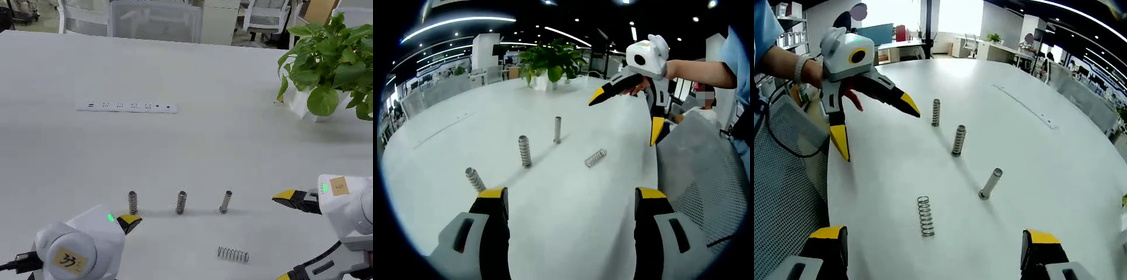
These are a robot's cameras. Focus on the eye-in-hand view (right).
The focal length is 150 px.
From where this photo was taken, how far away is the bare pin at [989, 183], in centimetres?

Around 18.8 centimetres.

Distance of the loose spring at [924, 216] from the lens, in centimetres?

Around 18.0 centimetres.

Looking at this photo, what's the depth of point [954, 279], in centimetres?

Around 12.0 centimetres.

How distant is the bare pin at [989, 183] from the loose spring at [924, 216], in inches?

Around 3.7 inches.

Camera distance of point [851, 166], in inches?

Around 8.9 inches.

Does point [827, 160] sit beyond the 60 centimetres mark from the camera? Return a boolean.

False

